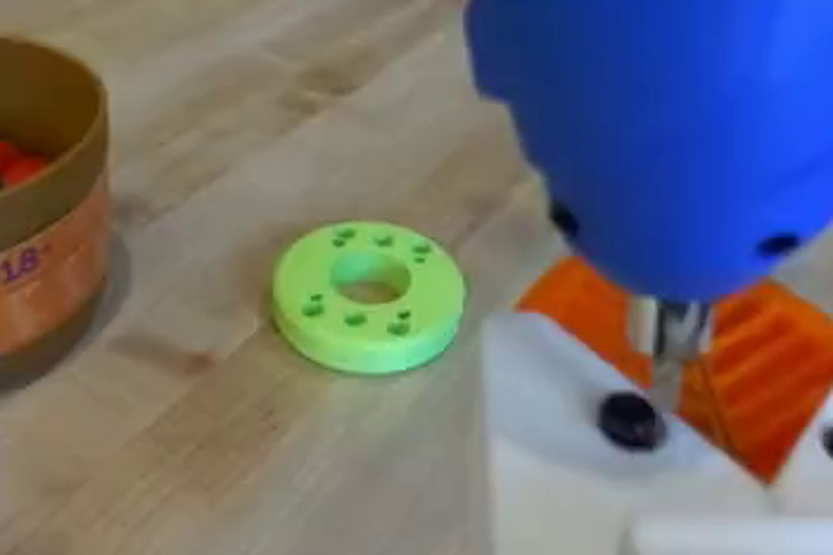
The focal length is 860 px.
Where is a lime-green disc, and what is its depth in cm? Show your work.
Position in the image: (366, 276)
Endpoints: (274, 297), (463, 297)
Apparent size = 463 - 274 = 189 px
True size ≈ 8.5 cm
Depth = focal length · true size / apparent size = 860 · 8.5 / 189 = 38.7 cm
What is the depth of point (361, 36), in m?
0.653
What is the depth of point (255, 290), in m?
0.414
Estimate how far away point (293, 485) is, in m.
0.329
